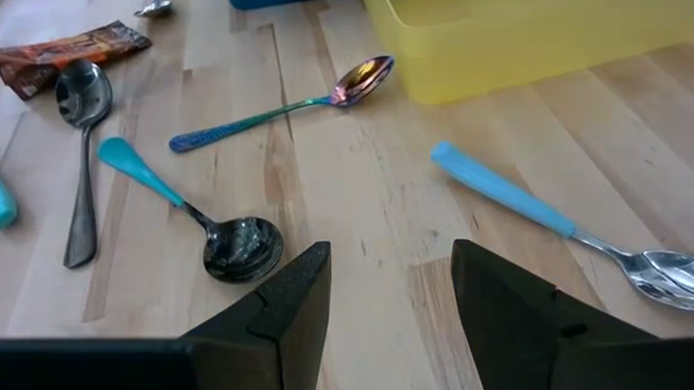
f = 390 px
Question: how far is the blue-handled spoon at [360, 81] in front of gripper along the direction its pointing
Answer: Around 19.3 centimeters.

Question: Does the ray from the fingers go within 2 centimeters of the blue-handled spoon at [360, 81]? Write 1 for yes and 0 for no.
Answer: 0

